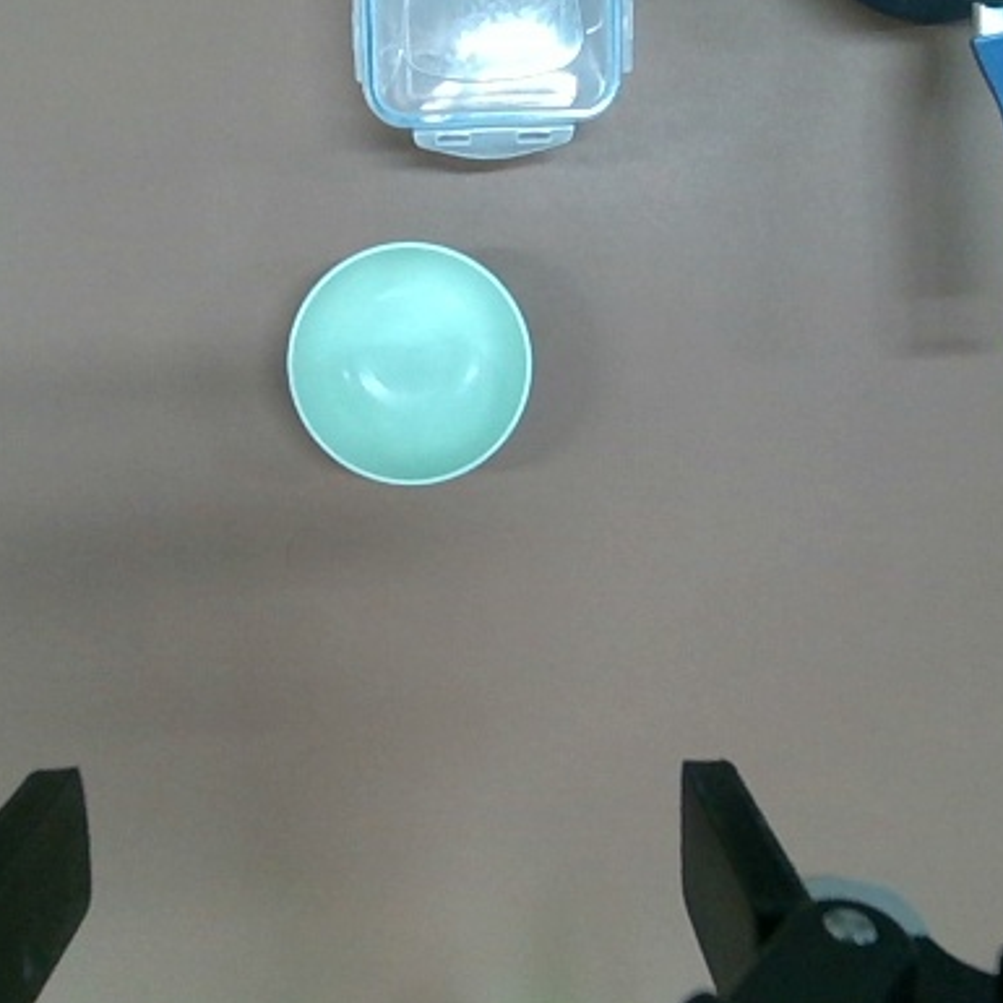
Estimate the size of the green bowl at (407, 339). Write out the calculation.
True size ≈ 13.8 cm
Edges: (287, 363), (530, 363)
Size in pixels = 530 - 287 = 243 px
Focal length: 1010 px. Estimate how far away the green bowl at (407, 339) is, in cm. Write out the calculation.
Distance from the camera = focal length · true size / size in pixels = 1010 · 13.8 / 243 = 57.4 cm
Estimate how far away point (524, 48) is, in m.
0.53
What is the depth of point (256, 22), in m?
0.57
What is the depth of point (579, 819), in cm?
65.0
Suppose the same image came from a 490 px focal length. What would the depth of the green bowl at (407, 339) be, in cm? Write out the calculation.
Distance from the camera = focal length · true size / size in pixels = 490 · 13.8 / 243 = 27.8 cm
